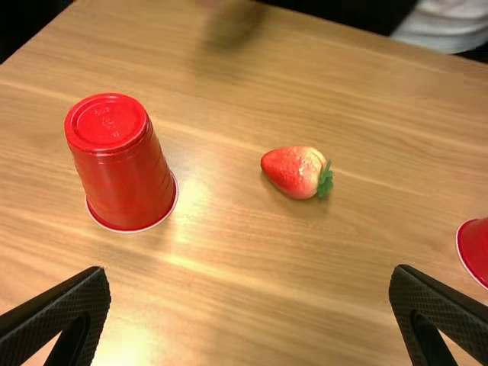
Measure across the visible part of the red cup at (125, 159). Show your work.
Real size ≈ 7.0 cm
Edges: (79, 174), (161, 149)
Apparent size = √((161 - 79)² + (174 - 149)²) = 86 px
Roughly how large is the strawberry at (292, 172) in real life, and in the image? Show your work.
Real size ≈ 7.3 cm
Edges: (264, 172), (332, 172)
Apparent size = 332 - 264 = 68 px
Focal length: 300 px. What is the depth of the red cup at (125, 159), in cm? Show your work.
Depth = focal length · real size / apparent size = 300 · 7.0 / 86 = 24.4 cm
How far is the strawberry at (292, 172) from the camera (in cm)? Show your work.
Depth = focal length · real size / apparent size = 300 · 7.3 / 68 = 32.2 cm
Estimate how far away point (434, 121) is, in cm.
45.4
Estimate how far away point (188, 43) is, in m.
0.471
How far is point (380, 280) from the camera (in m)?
0.310
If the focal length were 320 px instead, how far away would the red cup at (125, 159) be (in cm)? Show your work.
Depth = focal length · real size / apparent size = 320 · 7.0 / 86 = 26.0 cm
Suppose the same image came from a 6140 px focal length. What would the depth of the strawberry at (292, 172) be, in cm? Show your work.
Depth = focal length · real size / apparent size = 6140 · 7.3 / 68 = 659.1 cm
